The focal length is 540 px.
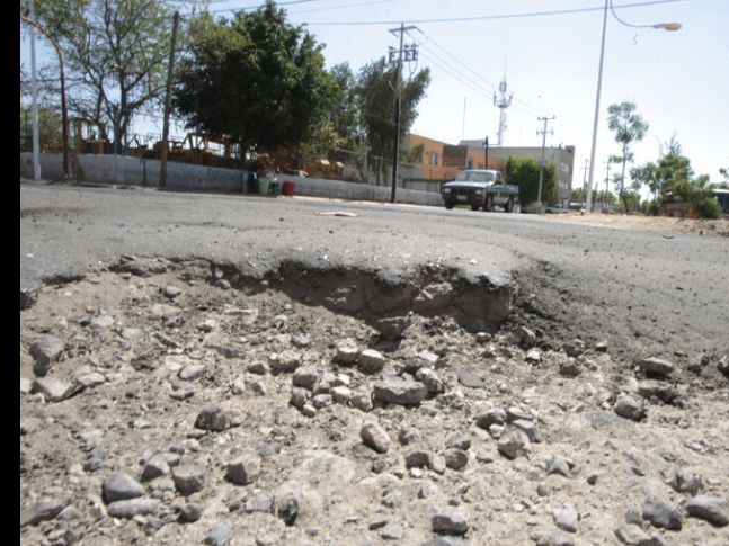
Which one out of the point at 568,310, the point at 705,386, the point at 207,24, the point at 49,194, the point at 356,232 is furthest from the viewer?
the point at 207,24

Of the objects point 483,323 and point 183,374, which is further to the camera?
point 483,323

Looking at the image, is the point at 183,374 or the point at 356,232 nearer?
the point at 183,374

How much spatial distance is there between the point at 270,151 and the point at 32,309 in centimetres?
2566

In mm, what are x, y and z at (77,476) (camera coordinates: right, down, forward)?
(-1063, 756, 2058)

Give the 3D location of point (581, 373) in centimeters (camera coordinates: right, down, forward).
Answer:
(124, 57, 306)

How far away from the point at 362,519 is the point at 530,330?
1.83 m

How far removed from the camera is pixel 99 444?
2.21m

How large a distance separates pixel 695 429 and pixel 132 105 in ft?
94.7

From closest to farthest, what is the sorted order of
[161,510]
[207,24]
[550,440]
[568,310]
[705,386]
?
[161,510] < [550,440] < [705,386] < [568,310] < [207,24]

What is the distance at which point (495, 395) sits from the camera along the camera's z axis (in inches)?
110

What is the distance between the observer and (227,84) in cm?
2526

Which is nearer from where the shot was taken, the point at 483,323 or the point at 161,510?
the point at 161,510

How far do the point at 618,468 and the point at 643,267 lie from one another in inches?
123

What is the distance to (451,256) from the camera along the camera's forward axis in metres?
3.84

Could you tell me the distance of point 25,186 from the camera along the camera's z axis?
33.9 ft

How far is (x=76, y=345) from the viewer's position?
265 cm

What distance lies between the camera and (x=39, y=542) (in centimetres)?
182

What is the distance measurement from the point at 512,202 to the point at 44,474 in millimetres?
23579

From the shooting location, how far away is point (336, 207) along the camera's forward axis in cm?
1153

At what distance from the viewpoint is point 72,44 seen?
2598 cm

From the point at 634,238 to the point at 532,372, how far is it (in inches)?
256

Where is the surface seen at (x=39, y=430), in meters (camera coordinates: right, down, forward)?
(-1.29, 0.63, 2.22)
